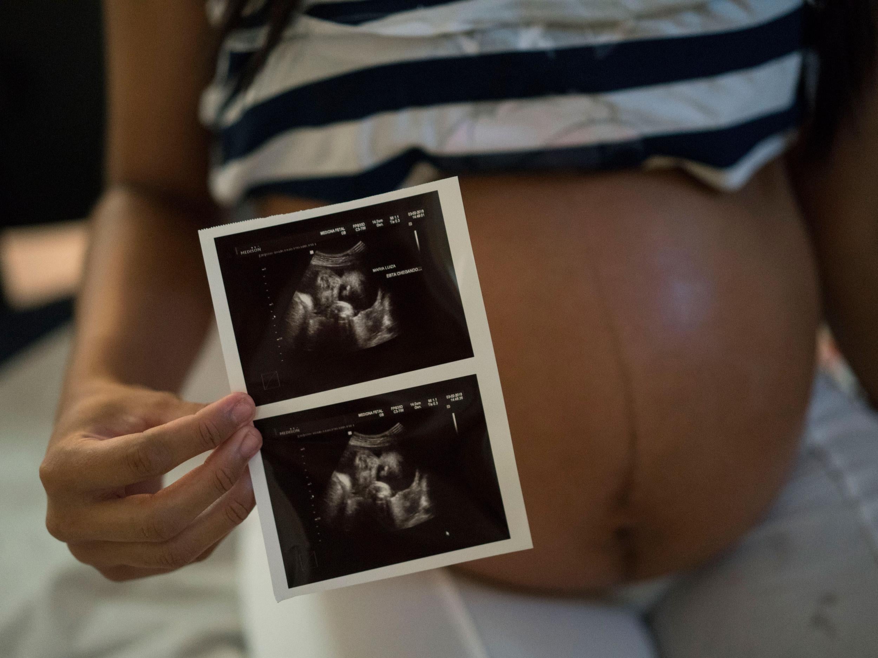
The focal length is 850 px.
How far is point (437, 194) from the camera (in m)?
0.347
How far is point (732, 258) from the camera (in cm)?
48.5
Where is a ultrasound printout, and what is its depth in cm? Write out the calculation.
Pixel: (368, 390)
Endpoints: (329, 207), (406, 572)
Size in the image = √((406 - 329)² + (572 - 207)²) = 373 px
Physical size ≈ 15.5 cm
Depth = focal length · physical size / size in the image = 850 · 15.5 / 373 = 35.3 cm
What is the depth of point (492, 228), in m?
0.460
